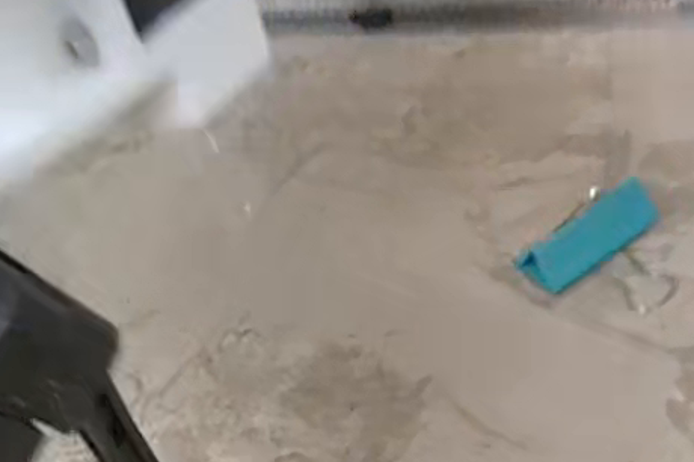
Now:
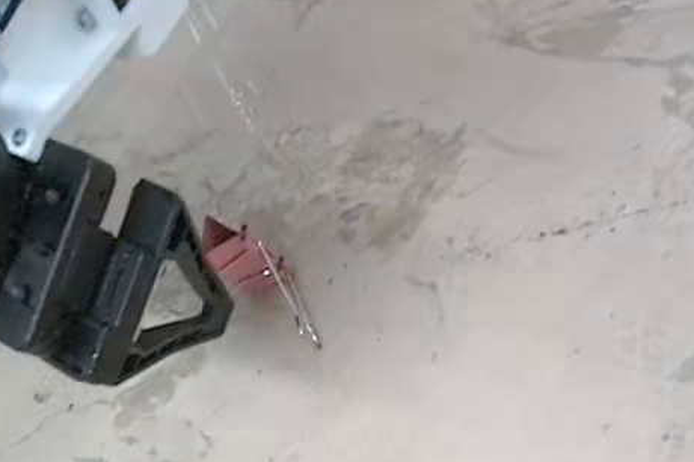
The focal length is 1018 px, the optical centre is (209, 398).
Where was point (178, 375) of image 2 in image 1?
out of view
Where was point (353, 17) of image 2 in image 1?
[332, 201]
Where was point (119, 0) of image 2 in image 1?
moved
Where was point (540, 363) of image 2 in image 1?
out of view
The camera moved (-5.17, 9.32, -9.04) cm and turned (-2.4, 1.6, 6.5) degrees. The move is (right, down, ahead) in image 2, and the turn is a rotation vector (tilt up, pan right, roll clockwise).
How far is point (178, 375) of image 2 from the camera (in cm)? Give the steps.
Same point in image 1: out of view, so can't triangulate
Depth ≈ 51.8 cm
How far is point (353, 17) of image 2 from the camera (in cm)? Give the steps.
Same point in image 1: (332, 201)
Lens distortion: small, but non-square pixels can throw off triangulation
Depth ≈ 62.7 cm
